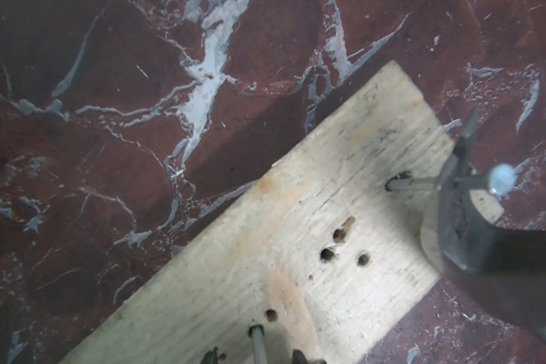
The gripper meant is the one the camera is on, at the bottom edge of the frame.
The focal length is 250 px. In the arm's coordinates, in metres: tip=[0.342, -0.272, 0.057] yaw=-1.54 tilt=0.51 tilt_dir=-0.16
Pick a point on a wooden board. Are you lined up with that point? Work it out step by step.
Wooden board: at (250, 267)
Spot straight below the gripper: (253, 357)
Error right in the image ≈ -0.001 m
Error up in the image ≈ 0.032 m
Image right, in the arm's axes = (cos(yaw), sin(yaw)) = (cos(-1.54), sin(-1.54)) = (0.031, -1.000)
Image up, in the arm's axes = (-sin(yaw), cos(yaw)) = (1.000, 0.031)
Move = error right · image right + error up · image up = -0.001 · (0.031, -1.000) + 0.032 · (1.000, 0.031) = (0.032, 0.002) m
New position = tip + move = (0.342, -0.272) + (0.032, 0.002) = (0.374, -0.270) m
Distance to move = √(0.032² + 0.002²) = 0.032 m
Lined up (within 0.02 m)? 0.032 ≥ 0.02, so no
